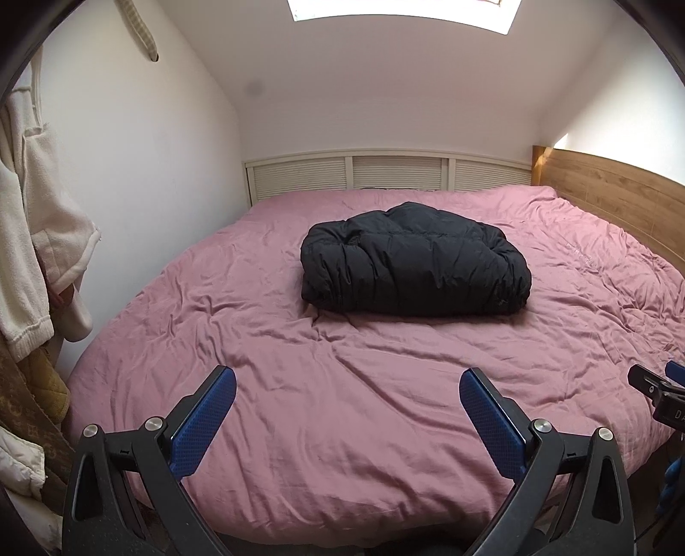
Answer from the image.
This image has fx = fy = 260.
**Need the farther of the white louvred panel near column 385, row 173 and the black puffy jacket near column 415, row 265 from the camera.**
Farther: the white louvred panel

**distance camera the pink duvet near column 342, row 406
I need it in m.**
About 0.345 metres.

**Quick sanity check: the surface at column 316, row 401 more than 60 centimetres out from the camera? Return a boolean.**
false

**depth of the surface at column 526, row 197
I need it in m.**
Somewhere near 1.187 metres.

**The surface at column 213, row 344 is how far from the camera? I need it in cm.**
Somewhere near 46.4 centimetres.

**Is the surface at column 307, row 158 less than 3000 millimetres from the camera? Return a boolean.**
true

